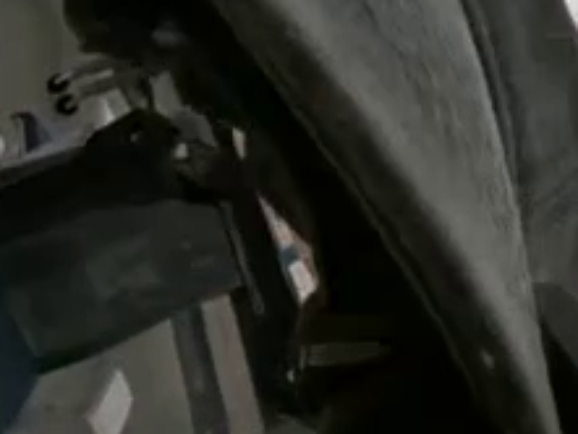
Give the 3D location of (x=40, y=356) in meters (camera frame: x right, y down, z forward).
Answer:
(-0.593, 0.338, 2.223)

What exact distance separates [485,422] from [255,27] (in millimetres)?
42

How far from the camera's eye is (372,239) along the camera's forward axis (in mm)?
88

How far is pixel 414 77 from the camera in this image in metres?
0.09

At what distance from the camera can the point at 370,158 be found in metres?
0.08

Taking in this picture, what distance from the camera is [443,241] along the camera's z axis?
0.252 feet

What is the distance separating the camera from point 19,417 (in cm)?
201.2

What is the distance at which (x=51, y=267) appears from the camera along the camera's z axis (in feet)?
7.39

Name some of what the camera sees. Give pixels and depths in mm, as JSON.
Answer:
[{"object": "fabric", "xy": [367, 27], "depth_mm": 85}]

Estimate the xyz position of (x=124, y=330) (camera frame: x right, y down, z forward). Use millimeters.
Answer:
(-416, 293, 2336)

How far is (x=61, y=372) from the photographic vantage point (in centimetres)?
222.6

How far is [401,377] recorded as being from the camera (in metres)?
0.08
